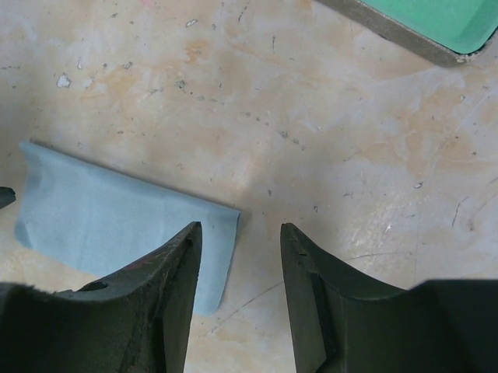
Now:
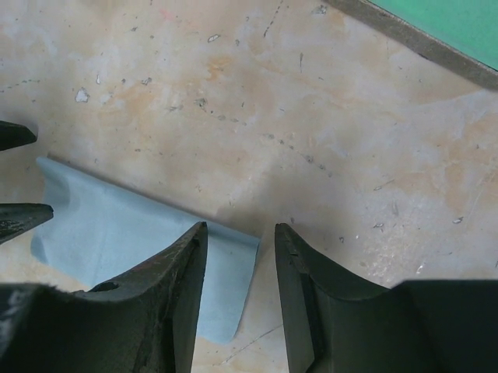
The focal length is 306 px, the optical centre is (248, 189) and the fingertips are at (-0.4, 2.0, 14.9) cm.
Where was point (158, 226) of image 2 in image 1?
[142, 204]
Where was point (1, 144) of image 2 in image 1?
out of view
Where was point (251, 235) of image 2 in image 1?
[232, 208]
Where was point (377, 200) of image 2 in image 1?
[346, 170]
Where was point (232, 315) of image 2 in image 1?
[215, 287]
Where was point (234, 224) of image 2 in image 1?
[215, 198]
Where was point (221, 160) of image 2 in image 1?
[201, 138]
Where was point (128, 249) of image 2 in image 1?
[114, 228]
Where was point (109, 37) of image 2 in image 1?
[89, 23]
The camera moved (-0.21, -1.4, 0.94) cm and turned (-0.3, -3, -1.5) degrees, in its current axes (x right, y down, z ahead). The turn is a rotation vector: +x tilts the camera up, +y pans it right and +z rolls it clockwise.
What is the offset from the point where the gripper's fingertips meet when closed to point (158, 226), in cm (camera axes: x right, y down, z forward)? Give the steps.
In image 1: (142, 204)
Lens distortion: small
Without the rotation = (142, 204) rotated by (0.3, 3, 1.5) degrees = (159, 200)
Parallax in y = 200 - 226 = -26 px
Pixels from centre = 200 - 189 = 11 px
Depth = (focal length × move down - pixels from centre × move ahead) / parallax = (306 × (-1.4) - 11 × 0.94) / (-26) = (-428.4 - 10.34) / (-26) = -438.74 / (-26) = 16.9 cm
Right of the camera = (x - centre x) × depth / focal length = (158 - 248) × 16.9 / 306 = -5.0 cm
Down from the camera = (y - centre y) × depth / focal length = (226 - 189) × 16.9 / 306 = 2.0 cm
Offset = (right, down, depth) - fingertips = (-5.0, 2.0, 16.9) - (-0.4, 2.0, 14.9) = (-4.6, 0.0, 2.0) cm
Between the fingers? maybe
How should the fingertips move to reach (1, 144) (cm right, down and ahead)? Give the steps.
In image 1: out of view, so can't triangulate
Depth by eye ≈ 17.6 cm
Right of the camera ≈ -14.5 cm
Down from the camera ≈ -2.6 cm
Offset = (right, down, depth) - fingertips = (-14.5, -2.6, 17.6) - (-0.4, 2.0, 14.9) = (-14.1, -4.6, 2.7) cm
Between the fingers? no
